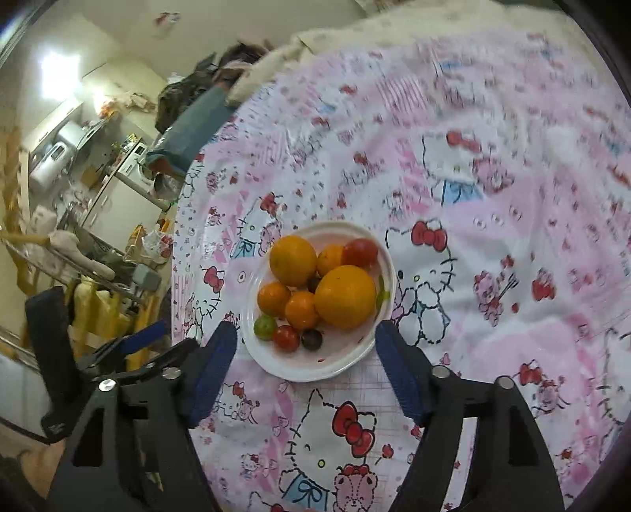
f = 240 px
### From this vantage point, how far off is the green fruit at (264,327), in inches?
10.8 inches

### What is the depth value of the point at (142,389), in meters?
0.062 meters

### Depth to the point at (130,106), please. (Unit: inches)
73.6 inches

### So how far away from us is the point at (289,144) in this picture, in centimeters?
47.1 centimeters

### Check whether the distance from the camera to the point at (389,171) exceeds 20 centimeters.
Yep

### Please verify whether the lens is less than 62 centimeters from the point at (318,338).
Yep

